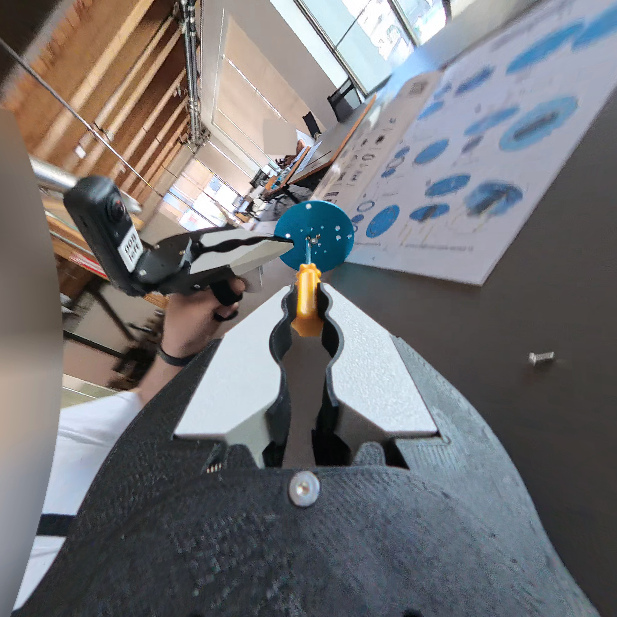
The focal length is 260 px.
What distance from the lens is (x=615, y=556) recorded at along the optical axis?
73 mm

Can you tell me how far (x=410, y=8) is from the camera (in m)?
3.007

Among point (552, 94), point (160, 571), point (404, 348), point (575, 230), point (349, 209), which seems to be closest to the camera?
point (160, 571)

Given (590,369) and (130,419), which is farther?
(130,419)

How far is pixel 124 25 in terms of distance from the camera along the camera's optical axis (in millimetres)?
3062

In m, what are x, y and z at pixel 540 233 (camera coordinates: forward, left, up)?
(0.136, -0.122, 0.039)

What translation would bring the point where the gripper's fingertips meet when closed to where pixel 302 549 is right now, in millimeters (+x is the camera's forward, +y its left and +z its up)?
(-111, -1, -53)

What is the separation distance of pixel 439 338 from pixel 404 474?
0.371ft

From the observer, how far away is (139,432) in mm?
64

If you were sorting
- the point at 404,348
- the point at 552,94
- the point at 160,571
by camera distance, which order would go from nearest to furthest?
the point at 160,571, the point at 404,348, the point at 552,94

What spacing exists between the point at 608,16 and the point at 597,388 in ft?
0.853

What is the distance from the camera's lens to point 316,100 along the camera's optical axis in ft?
15.014

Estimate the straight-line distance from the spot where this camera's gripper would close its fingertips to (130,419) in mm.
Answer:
358

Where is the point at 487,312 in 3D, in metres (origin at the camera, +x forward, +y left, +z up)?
(0.136, -0.094, -0.002)

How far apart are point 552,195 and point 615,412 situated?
0.115 meters

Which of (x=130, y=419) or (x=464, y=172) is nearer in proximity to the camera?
(x=464, y=172)

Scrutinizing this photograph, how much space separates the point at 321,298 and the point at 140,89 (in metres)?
6.086

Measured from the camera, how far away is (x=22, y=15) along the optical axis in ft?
6.898

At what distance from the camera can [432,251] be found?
0.188 m

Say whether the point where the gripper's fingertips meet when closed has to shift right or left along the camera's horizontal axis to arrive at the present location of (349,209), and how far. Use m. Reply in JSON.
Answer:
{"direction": "right", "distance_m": 0.054}

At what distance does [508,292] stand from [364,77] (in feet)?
17.792

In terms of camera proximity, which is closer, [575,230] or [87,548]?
[87,548]

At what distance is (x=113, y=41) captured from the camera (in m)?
3.057

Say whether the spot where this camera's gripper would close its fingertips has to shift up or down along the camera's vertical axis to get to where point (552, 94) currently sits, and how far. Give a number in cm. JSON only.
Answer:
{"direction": "up", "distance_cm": 13.3}

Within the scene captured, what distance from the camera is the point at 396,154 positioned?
12.50 inches

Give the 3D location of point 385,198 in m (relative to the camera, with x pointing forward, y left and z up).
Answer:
(0.282, -0.084, 0.120)

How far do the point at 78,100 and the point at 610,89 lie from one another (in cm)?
484.6
